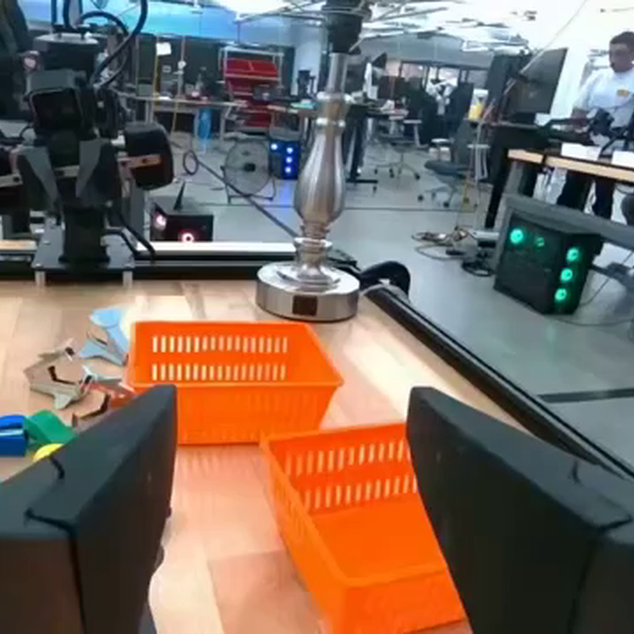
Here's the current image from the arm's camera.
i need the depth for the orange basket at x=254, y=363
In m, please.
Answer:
0.501 meters
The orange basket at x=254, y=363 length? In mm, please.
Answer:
167 millimeters
